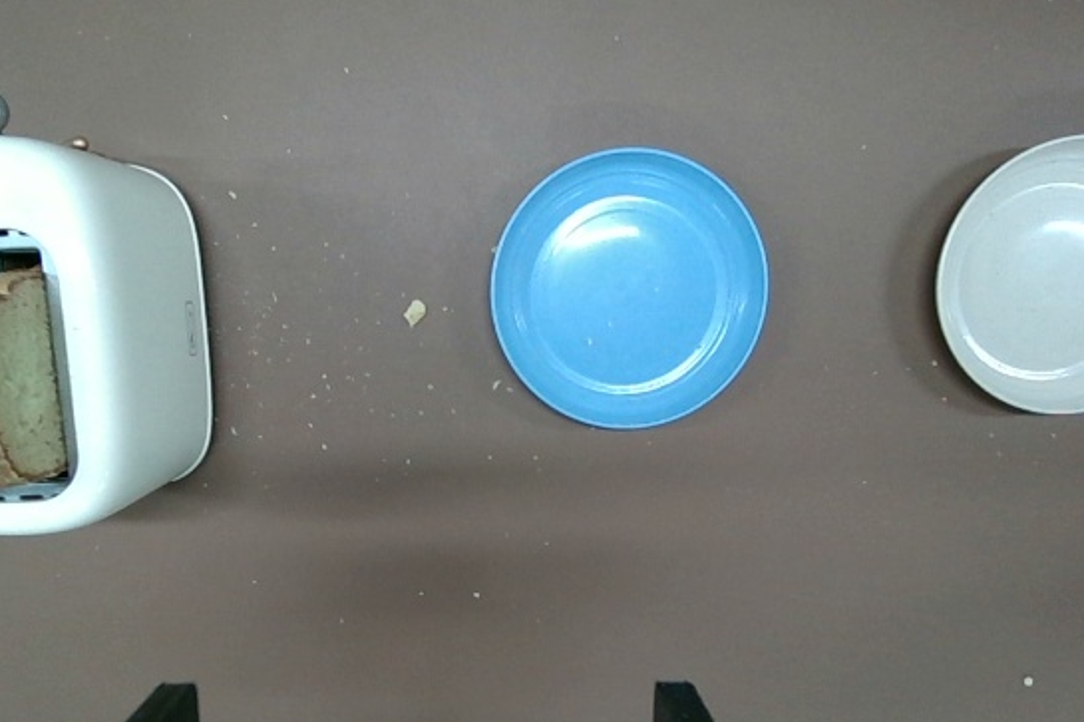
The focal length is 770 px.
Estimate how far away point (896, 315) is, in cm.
57.2
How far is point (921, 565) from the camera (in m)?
0.603
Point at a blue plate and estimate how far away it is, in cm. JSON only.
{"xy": [633, 289], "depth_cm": 56.2}
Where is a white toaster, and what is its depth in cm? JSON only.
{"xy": [136, 361], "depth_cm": 44.9}
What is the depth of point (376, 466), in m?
0.593
